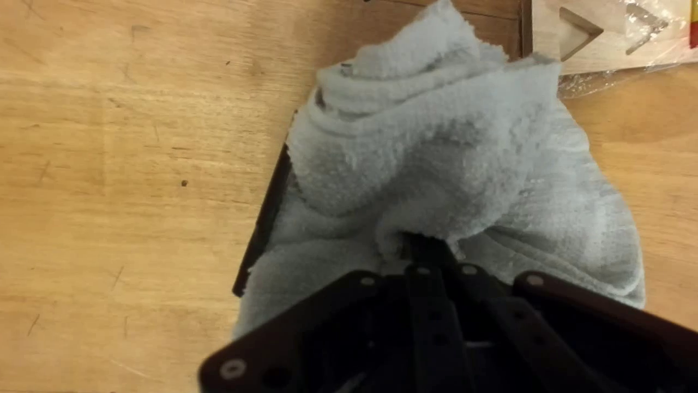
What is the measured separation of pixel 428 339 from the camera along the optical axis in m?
0.088

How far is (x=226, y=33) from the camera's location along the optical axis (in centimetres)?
26.8

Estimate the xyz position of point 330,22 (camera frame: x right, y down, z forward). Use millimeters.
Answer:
(-14, -120, 273)

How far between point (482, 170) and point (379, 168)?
3.8 cm

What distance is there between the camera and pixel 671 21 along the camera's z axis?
0.909 feet

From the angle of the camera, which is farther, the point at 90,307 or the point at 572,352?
the point at 90,307

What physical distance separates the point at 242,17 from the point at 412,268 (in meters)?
0.219

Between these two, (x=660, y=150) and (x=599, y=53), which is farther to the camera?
(x=660, y=150)

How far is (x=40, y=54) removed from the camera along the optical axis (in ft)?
0.850

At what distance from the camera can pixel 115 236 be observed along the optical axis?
0.923ft

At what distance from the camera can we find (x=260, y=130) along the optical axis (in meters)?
0.279

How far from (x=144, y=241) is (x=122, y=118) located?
0.086 m

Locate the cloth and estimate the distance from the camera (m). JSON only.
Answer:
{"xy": [436, 142], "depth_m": 0.149}

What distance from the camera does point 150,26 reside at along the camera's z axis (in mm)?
263

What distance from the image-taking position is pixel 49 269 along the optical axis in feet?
0.920

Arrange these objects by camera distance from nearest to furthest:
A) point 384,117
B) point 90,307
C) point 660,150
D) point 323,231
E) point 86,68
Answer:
point 384,117, point 323,231, point 86,68, point 90,307, point 660,150

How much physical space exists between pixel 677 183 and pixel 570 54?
0.143 metres

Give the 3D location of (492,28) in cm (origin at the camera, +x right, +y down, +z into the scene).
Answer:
(10.0, -12.1, 28.3)
